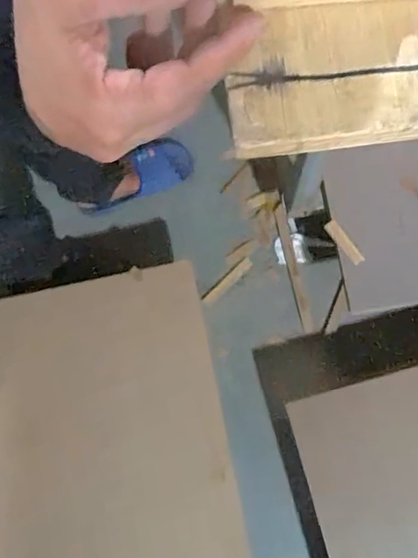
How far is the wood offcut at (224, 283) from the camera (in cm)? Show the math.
Opposite edges: (205, 302), (250, 260)
Physical size ≈ 13.0 cm
Size in pixels = √((250 - 205)² + (302 - 260)²) = 62 px
Focal length ≈ 490 px
Depth = focal length × physical size / size in pixels = 490 × 13.0 / 62 = 102.7 cm
